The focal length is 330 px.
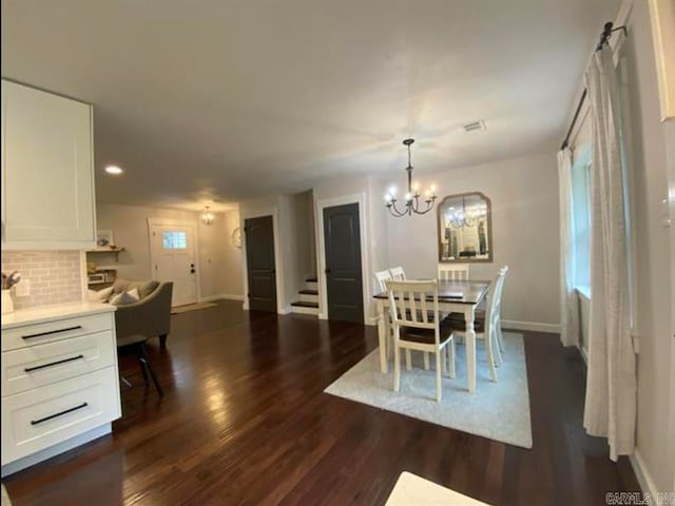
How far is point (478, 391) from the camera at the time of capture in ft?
8.93

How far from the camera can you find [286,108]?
8.84 feet

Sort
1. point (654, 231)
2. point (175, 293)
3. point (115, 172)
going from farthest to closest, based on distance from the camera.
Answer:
1. point (175, 293)
2. point (115, 172)
3. point (654, 231)

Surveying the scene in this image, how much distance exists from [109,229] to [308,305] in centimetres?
413

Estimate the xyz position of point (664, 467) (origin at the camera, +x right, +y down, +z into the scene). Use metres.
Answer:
(1.47, 0.96, 1.50)

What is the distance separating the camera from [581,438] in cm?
213

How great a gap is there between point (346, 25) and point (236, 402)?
277 cm

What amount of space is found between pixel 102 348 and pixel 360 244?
11.6 ft

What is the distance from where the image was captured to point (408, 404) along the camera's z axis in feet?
8.47

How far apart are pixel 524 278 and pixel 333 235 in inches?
110

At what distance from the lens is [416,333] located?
9.69 feet

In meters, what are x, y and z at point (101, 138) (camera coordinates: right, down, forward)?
(-2.20, -1.07, 3.12)

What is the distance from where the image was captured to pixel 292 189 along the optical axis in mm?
5906

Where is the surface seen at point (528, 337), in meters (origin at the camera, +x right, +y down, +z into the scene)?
(2.30, 1.02, 4.01)

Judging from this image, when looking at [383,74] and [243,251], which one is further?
[243,251]

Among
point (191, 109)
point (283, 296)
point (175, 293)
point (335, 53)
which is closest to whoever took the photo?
point (335, 53)

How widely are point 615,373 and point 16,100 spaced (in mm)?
3890

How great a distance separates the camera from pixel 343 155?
3990mm

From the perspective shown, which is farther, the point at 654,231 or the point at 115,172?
the point at 115,172

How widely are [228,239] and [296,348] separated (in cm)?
499

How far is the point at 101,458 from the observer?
213 cm

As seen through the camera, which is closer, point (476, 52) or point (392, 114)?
point (476, 52)

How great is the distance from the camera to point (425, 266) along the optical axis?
16.6ft
